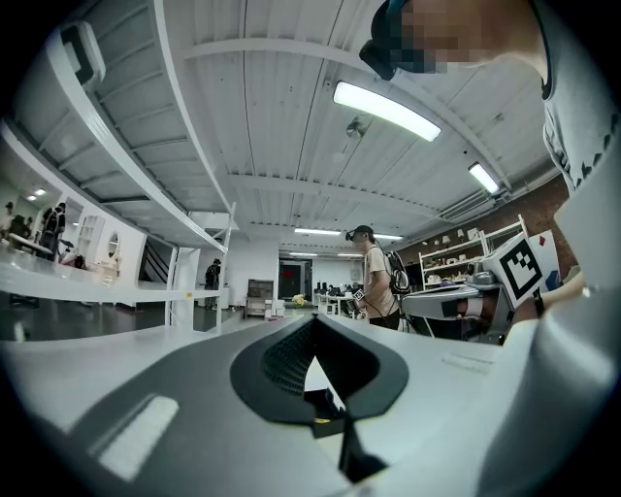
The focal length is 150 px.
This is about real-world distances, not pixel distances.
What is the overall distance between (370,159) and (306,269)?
157.66 inches

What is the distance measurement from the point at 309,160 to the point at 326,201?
3.616ft

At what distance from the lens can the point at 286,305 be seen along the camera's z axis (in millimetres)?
4868

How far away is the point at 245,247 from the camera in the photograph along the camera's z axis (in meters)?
4.659

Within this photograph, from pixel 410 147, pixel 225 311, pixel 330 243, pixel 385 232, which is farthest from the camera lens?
pixel 330 243

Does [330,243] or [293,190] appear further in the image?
[330,243]

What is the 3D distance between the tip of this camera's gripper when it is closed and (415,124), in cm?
181.8

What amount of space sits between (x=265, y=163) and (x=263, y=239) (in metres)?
3.194

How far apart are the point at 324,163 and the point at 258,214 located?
6.958 feet

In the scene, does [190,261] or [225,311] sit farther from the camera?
[225,311]

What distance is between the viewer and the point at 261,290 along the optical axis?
448.9 centimetres

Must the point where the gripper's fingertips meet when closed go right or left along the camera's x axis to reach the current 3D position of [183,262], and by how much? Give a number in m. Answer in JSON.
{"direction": "left", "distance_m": 1.366}

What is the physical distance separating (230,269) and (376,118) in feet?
16.813

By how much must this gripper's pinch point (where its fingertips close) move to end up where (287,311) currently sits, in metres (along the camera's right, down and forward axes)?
(-0.850, 2.297, 4.739)

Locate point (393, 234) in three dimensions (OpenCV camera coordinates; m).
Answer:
(2.668, -0.327, 4.412)

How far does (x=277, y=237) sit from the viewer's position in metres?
4.883

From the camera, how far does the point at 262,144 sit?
169.4 centimetres

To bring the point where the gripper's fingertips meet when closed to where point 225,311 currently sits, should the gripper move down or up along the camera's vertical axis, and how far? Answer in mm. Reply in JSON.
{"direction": "down", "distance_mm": 1848}

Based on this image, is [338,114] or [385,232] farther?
[385,232]

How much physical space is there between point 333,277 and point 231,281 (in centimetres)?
330.6

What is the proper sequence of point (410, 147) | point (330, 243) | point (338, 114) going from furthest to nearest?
point (330, 243) → point (410, 147) → point (338, 114)

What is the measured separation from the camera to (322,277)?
454.5 centimetres

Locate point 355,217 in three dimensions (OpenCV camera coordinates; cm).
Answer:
(114.4, -69.2, 368.9)

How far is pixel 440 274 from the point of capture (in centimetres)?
350.4

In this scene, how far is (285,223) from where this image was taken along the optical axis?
4.049m

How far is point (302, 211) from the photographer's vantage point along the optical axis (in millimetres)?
3399

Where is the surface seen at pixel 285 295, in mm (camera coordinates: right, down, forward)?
(-887, 1758, 4821)
